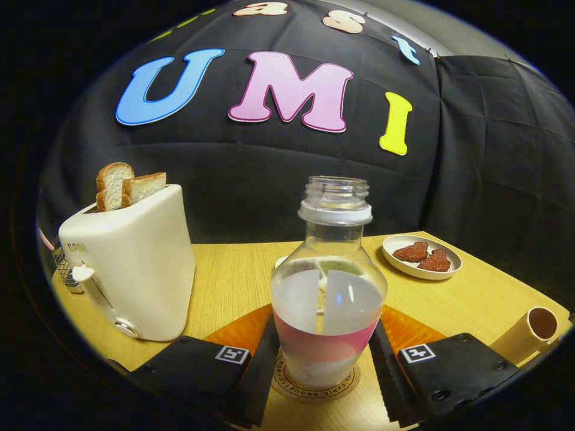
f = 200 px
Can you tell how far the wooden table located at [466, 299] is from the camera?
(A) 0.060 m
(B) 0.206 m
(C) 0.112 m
B
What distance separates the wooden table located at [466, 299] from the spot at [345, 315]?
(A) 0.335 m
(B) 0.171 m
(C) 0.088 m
A
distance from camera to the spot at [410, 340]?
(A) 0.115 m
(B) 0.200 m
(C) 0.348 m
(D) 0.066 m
D
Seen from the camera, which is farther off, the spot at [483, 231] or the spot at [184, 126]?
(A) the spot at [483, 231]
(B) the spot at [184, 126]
A
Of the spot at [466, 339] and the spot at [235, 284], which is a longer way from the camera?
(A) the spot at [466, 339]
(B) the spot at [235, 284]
B
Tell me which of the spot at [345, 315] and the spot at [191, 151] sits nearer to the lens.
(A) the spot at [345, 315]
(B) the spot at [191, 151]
A
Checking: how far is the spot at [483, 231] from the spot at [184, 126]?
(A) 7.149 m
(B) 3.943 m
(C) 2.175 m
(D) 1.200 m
D
